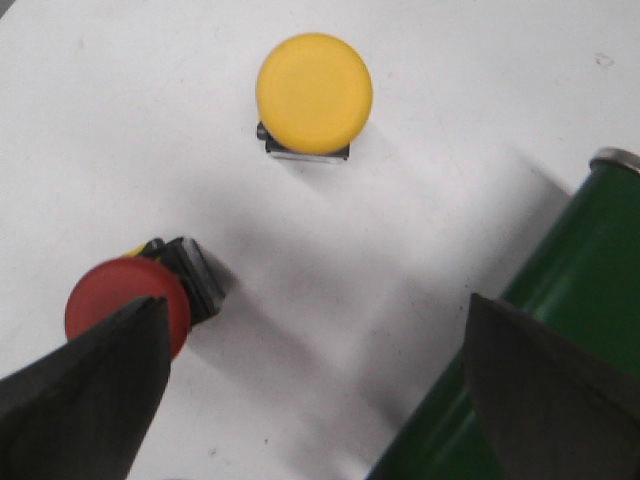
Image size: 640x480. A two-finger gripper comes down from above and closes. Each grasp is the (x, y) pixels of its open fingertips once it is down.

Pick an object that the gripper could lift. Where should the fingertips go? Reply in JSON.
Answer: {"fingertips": [[232, 100], [390, 123]]}

